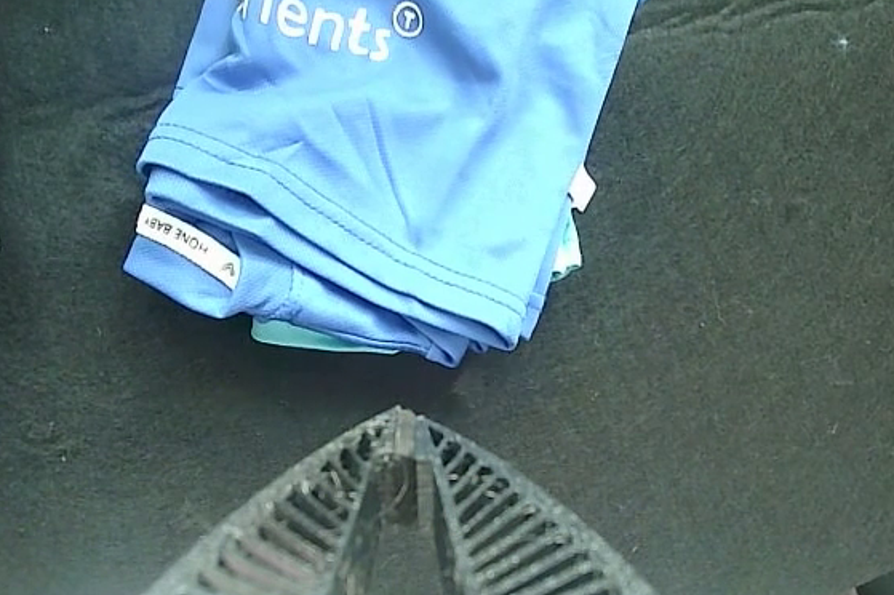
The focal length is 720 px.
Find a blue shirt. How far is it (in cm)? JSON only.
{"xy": [395, 139], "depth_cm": 27.6}
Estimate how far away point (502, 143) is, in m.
0.289
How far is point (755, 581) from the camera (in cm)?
37.4
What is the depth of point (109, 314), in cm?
28.4
